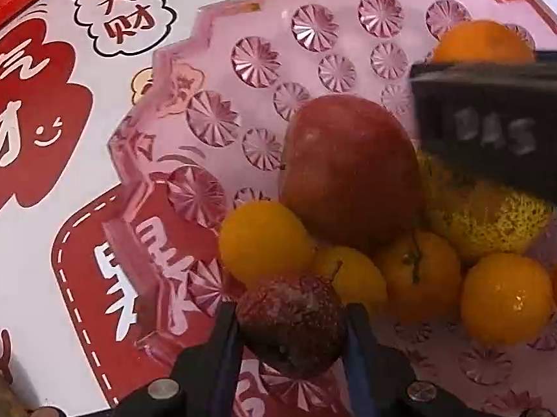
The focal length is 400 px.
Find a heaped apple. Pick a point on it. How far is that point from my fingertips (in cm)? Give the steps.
Where the fingertips would meet: pixel (283, 319), depth: about 13.1 cm
Heaped apple: pixel (350, 178), depth: about 14.3 cm
Forward = object depth - fingertip depth = 14.3 - 13.1 = 1.2 cm
Right of the fingertips: about 2.4 cm
Down from the fingertips: about -4.8 cm
Distance = sqrt(forward^2 + right^2 + down^2) = sqrt(1.2^2 + 2.4^2 + (-4.8)^2) = 5.5 cm
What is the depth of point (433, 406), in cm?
7.2
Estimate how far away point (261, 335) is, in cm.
10.3
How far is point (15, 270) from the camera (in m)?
0.203
